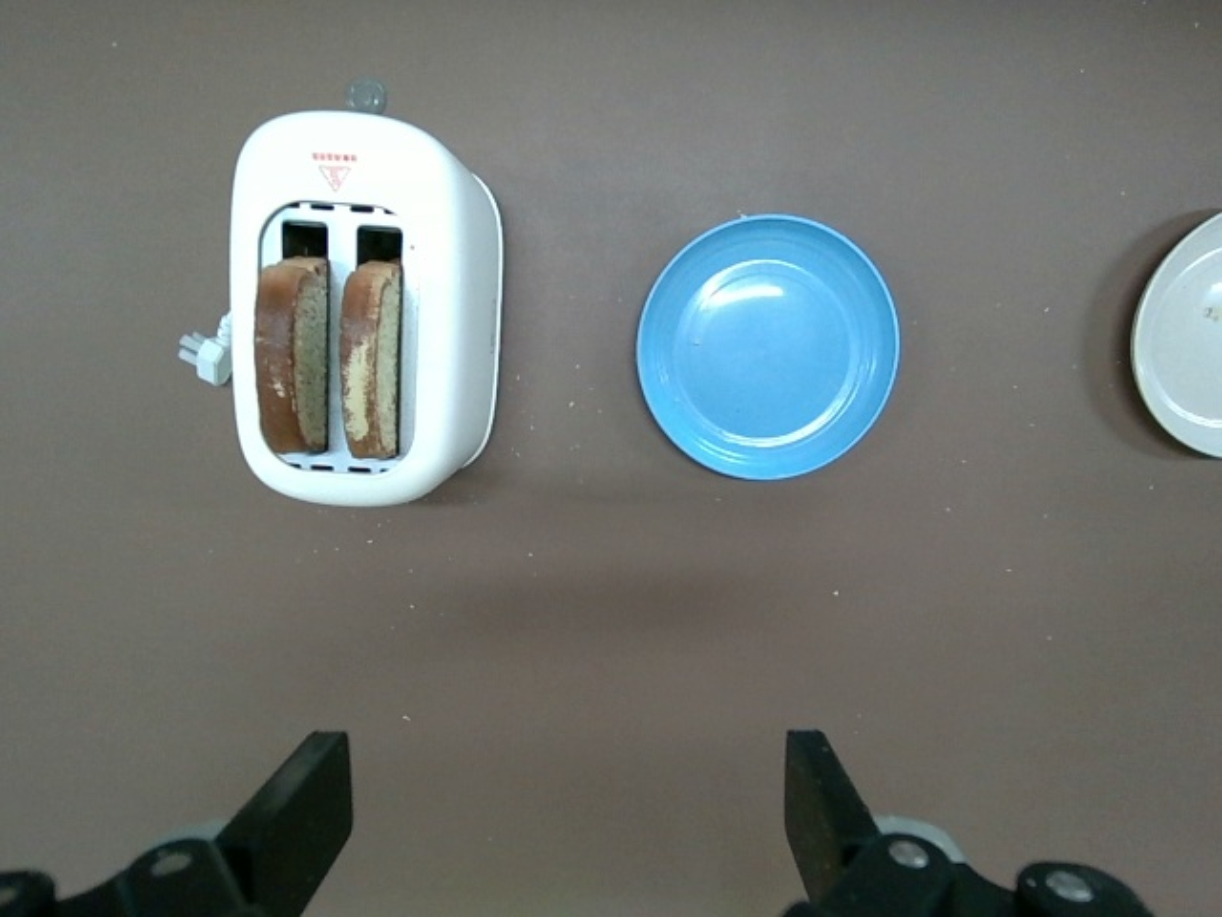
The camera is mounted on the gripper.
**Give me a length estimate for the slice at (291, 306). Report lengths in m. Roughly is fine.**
0.10 m

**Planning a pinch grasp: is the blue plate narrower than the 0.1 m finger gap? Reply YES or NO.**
NO

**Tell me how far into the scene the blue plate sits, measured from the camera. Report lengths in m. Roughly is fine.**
0.57 m

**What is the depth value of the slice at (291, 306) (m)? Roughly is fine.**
0.36 m

